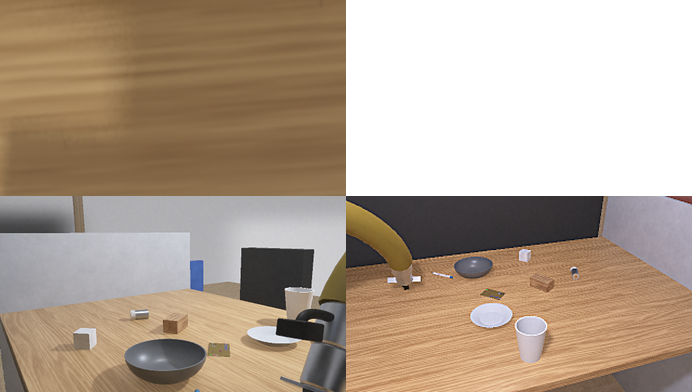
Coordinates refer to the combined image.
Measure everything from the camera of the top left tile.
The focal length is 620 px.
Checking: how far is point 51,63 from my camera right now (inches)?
6.5 inches
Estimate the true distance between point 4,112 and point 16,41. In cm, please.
2.0 centimetres
